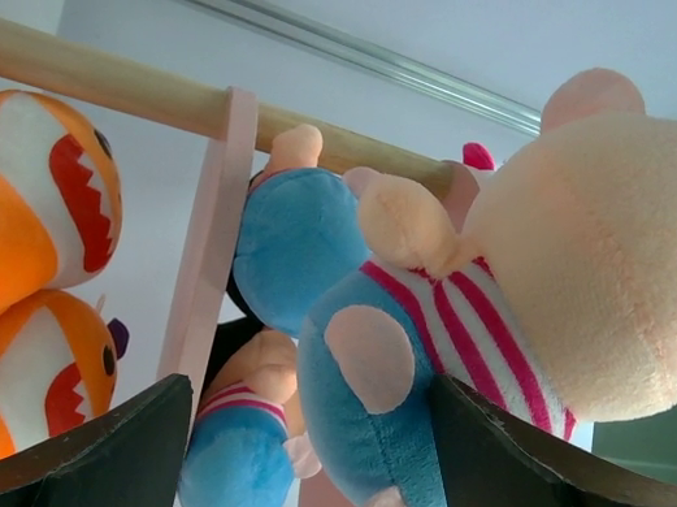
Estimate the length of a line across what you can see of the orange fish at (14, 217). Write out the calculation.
Actual size ~ 11.9 cm
Endpoints: (14, 91), (14, 303)
Size in the image = 303 - 91 = 212 px
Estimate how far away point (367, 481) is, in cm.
14.6
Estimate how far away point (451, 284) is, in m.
0.153
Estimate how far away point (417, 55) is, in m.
0.754
